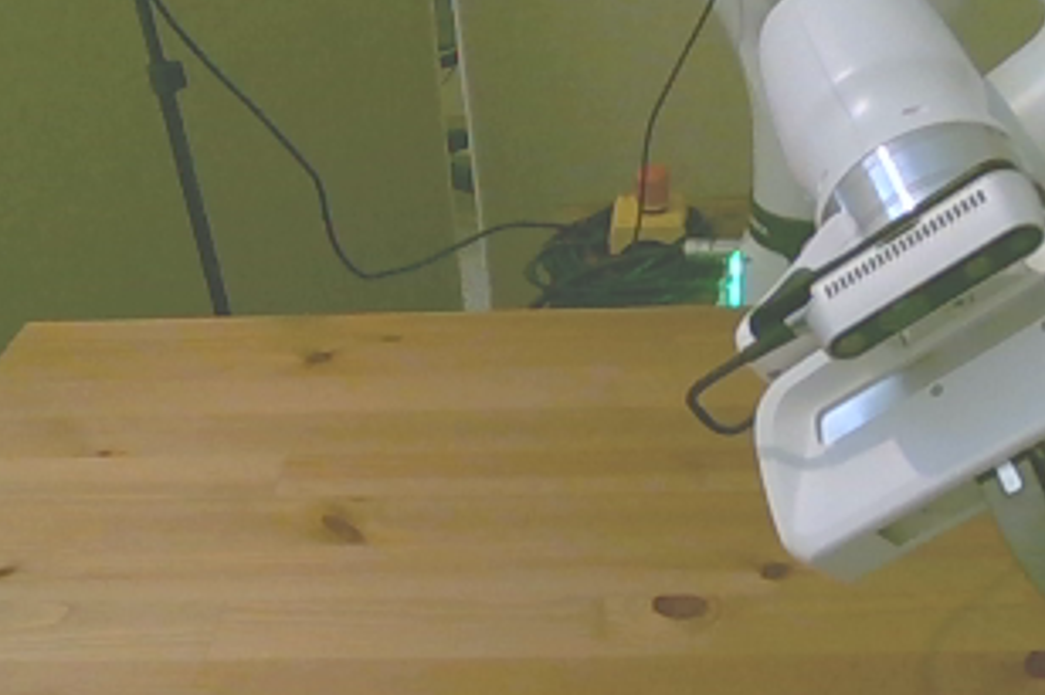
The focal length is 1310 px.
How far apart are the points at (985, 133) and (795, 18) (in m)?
0.106
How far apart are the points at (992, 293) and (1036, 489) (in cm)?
7.5
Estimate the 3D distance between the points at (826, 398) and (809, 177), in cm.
9.8
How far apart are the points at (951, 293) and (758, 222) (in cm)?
11.0
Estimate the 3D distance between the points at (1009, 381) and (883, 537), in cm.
7.6
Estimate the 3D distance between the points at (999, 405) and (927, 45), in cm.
16.4
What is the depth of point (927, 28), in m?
0.544
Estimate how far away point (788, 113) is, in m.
0.548
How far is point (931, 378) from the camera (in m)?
0.485
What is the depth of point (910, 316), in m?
0.486
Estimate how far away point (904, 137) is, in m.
0.501
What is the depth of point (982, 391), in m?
0.467
